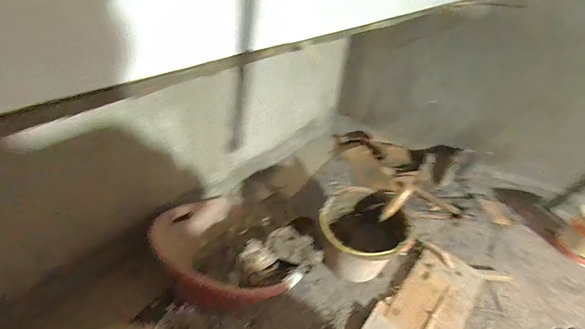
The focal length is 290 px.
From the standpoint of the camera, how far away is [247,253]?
83.2 cm

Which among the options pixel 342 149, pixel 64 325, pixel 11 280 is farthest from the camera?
pixel 342 149

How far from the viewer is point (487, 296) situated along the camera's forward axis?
88.9 cm

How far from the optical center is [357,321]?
795 millimetres

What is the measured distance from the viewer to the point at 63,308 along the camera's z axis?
80.6 cm

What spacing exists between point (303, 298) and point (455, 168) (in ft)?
2.804

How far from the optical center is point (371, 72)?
1.439m

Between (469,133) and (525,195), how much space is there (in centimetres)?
34.9

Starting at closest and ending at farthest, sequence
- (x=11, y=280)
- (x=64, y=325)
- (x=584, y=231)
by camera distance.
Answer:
(x=11, y=280) → (x=64, y=325) → (x=584, y=231)

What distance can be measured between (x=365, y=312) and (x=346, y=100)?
1155mm

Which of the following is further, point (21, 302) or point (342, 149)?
point (342, 149)

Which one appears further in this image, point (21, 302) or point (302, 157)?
point (302, 157)

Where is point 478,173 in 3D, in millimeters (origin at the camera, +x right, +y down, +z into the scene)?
(857, 42, 1336)

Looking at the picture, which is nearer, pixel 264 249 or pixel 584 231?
pixel 264 249

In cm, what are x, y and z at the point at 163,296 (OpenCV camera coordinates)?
(-37.7, 38.3, 84.4)

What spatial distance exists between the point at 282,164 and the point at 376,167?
441 millimetres

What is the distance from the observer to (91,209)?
2.754ft

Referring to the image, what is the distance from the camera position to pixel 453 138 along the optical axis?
1409 mm

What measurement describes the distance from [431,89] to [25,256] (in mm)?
1503

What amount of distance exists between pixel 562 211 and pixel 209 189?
4.652ft

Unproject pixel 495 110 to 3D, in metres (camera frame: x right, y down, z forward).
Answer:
(0.773, -0.207, 1.105)

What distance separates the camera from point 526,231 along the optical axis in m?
1.108

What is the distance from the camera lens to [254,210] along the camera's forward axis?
44.71 inches
